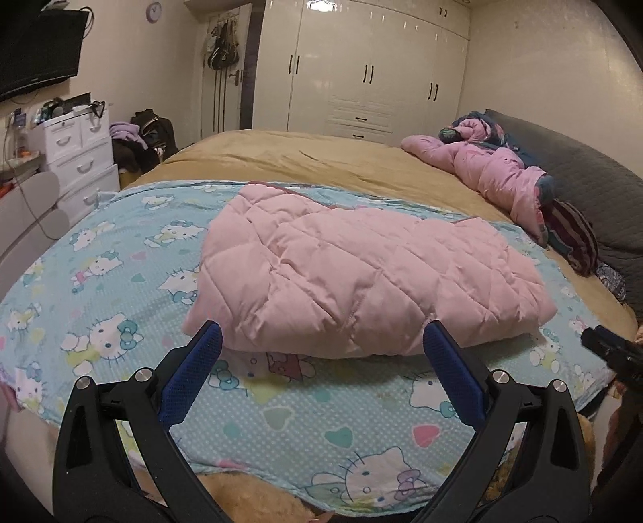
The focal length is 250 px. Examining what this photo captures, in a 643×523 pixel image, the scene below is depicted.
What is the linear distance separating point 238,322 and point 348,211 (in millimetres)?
253

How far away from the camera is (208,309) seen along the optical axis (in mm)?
210

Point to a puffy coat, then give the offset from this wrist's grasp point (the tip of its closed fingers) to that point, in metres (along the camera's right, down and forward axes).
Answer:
(494, 173), offset (0.812, -0.421, 0.769)

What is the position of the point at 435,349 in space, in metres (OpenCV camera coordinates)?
(0.050, 0.041, 0.095)

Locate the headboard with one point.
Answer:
[595,189]

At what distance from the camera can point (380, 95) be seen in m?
2.237

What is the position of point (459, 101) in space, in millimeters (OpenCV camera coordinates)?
(1674, -1879, 2219)

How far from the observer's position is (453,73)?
6.587 ft

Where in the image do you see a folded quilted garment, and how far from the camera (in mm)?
(362, 278), 246 mm

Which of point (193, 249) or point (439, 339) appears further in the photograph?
point (193, 249)

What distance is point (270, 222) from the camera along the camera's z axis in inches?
12.60

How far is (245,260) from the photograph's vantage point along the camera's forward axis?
0.242 metres

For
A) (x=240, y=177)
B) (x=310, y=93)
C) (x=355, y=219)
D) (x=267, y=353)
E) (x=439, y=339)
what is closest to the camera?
(x=439, y=339)

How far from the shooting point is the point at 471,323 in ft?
0.809

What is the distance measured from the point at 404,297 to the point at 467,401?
0.182m

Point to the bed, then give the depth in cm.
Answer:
[306, 161], 94.2 cm

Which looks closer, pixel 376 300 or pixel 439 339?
pixel 439 339

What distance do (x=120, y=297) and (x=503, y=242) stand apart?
2.254 feet

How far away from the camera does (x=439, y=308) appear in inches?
9.67

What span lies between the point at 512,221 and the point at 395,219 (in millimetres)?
864

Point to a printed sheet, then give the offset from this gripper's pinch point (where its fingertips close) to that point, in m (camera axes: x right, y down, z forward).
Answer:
(121, 282), offset (-0.316, 0.006, 0.165)

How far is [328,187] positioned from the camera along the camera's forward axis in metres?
0.705
